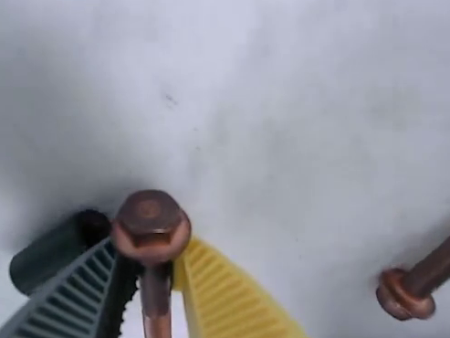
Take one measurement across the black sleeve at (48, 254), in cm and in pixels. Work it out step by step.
Actual size ≈ 3.9 cm
Opposite edges: (12, 282), (103, 213)
Size in the image = sqrt((103 - 12)^2 + (282 - 213)^2) = 114 px
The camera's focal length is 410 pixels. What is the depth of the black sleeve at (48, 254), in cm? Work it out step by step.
Depth = focal length * actual size / size in the image = 410 * 3.9 / 114 = 14.0 cm
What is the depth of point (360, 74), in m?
0.101
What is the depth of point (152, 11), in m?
0.092
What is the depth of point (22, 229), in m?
0.146
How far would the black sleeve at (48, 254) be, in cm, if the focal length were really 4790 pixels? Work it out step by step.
Depth = focal length * actual size / size in the image = 4790 * 3.9 / 114 = 163.9 cm
